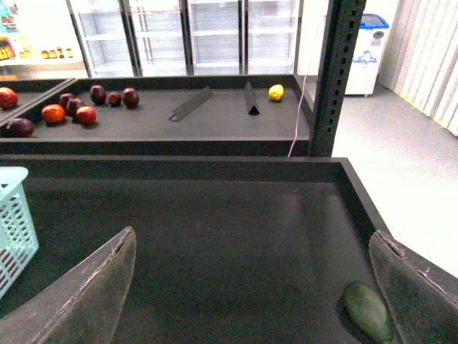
the green oval fruit near (368, 310) left-right relation to gripper	right
end effector approach offset of the green oval fruit near (368, 310)	0.20 m
required vertical fingertip shift to the green oval fruit near (368, 310), wrist frame	0.34 m down
